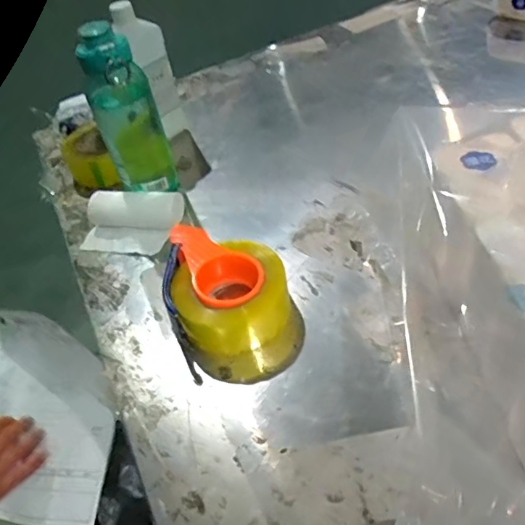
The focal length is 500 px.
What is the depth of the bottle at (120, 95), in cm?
70.4
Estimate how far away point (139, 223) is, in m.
0.69
